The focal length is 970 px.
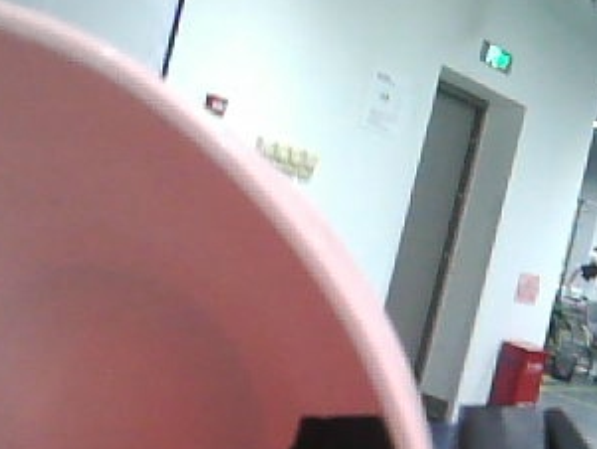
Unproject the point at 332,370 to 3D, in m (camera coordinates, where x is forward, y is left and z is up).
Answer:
(0.137, -0.005, -0.020)

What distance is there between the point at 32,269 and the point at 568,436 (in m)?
0.093

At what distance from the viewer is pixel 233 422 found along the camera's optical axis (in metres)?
0.160

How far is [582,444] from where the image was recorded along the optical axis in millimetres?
102

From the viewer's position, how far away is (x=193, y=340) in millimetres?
159

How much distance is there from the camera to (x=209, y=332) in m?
0.158

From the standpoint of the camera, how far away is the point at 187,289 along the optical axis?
0.508ft

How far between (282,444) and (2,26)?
0.245 feet

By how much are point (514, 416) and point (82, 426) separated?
0.279 feet

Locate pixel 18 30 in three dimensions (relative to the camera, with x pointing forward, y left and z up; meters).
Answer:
(0.114, 0.031, 0.022)

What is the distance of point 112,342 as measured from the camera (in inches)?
6.45

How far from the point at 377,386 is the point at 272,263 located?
43 mm

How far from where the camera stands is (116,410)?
0.548 feet

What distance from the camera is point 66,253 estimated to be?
15.8cm

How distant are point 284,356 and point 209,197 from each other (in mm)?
27

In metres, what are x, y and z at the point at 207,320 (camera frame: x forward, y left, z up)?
(0.157, 0.014, -0.015)

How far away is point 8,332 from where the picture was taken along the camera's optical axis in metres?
0.167
